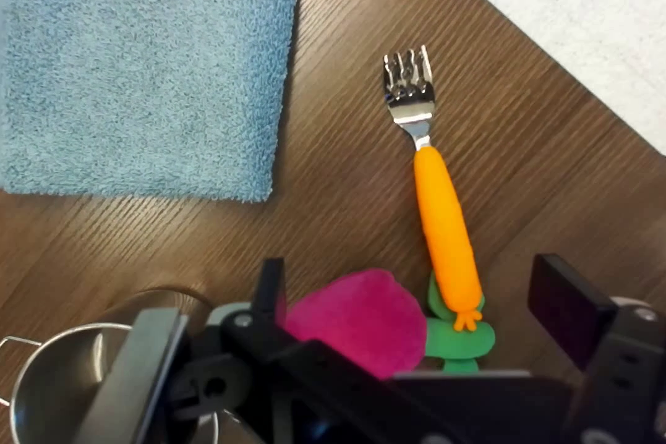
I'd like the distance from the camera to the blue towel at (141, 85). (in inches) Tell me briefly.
The depth is 9.1 in.
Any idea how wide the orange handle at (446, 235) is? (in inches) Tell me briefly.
Somewhere near 0.8 in.
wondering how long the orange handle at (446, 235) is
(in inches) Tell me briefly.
I'd guess 3.8 in.
